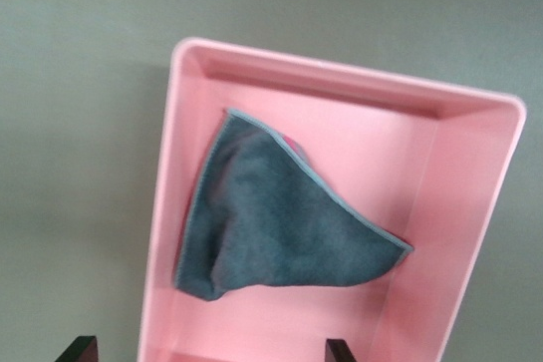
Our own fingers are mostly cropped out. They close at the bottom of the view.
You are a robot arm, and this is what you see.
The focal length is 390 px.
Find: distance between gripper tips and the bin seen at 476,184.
approx. 0.249 m
